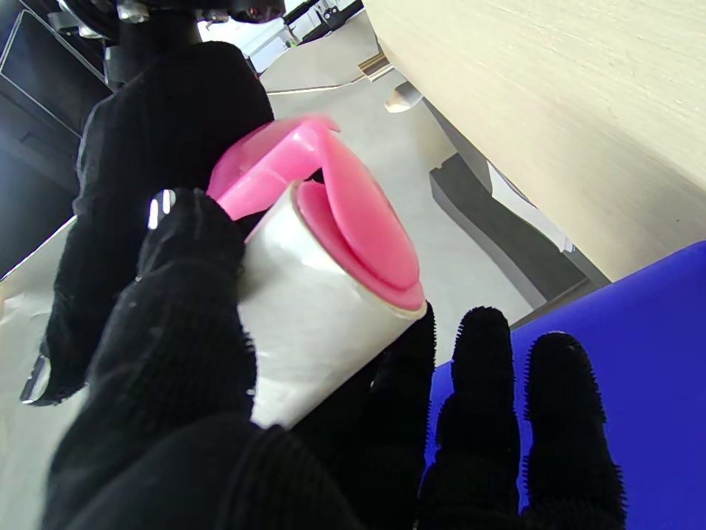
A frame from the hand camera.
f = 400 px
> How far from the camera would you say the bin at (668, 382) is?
0.224 meters
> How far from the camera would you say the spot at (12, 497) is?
0.666 meters
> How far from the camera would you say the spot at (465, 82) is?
0.512 meters
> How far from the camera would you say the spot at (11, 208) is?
3.042 meters
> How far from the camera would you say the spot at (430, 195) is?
0.766 meters
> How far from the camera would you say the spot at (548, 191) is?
0.466 meters
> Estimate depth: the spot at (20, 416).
0.774 meters
